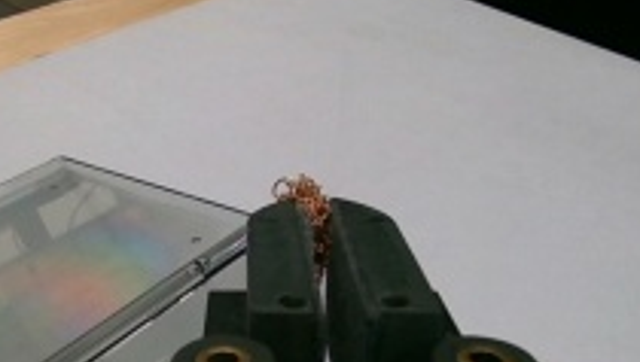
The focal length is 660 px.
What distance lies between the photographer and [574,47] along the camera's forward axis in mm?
432

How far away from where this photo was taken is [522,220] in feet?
0.955

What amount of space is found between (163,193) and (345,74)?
14.3cm

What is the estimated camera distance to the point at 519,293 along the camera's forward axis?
25.6 centimetres

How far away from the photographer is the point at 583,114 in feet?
1.209

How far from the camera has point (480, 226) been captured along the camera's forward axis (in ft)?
0.932

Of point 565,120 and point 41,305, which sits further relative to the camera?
point 565,120

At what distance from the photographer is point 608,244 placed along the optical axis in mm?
285

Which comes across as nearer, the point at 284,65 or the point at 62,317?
the point at 62,317

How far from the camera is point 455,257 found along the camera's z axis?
26.7cm

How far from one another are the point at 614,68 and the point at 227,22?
0.763ft

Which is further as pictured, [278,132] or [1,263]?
[278,132]

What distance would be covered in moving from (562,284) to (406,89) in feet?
0.481

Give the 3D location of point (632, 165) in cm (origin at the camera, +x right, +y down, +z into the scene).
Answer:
(14.8, -0.7, 33.5)

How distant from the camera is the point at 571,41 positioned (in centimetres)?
44.0

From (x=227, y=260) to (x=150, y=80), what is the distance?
183 millimetres

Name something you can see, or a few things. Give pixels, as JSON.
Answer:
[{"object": "thin copper-coloured chain", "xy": [306, 202]}]

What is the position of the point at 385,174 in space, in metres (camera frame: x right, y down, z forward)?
(0.029, -0.002, 0.306)
